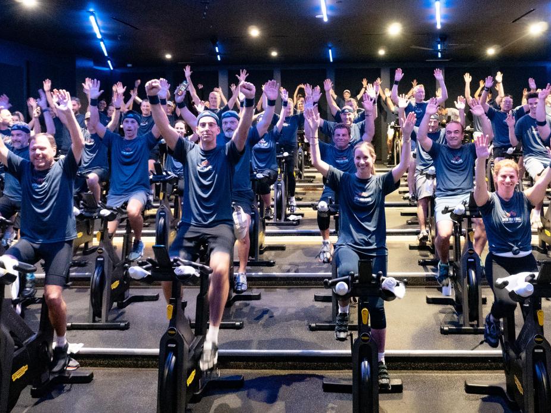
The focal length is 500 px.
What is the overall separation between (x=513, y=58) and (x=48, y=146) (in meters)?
14.4

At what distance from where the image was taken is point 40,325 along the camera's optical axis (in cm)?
327

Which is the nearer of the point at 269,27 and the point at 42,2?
the point at 42,2

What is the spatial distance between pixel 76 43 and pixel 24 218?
9.68 meters

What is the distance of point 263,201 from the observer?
654cm

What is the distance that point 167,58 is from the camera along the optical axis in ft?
46.5

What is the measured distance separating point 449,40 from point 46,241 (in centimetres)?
1087

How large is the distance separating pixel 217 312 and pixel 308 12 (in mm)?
7521

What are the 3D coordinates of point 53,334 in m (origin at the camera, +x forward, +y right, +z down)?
(3.37, -1.47, 0.85)

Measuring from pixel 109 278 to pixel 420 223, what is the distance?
12.1ft

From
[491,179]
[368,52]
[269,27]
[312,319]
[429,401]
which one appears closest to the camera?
[429,401]

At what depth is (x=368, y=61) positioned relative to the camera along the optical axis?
15.3 metres

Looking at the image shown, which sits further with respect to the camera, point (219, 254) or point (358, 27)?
point (358, 27)

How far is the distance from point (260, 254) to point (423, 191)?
2.09 metres

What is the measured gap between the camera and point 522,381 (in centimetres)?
263

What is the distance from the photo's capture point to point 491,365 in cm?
345

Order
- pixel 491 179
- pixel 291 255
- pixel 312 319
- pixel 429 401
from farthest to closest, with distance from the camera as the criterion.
pixel 491 179 > pixel 291 255 > pixel 312 319 > pixel 429 401

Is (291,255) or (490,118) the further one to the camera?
(490,118)

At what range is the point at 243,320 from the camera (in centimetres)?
418

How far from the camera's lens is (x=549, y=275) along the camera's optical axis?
235 cm

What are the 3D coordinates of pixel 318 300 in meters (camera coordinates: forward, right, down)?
(4.55, 0.39, 0.85)

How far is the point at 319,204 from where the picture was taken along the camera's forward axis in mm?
4306

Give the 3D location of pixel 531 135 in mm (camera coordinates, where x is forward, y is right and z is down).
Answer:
(6411, 3290, -913)
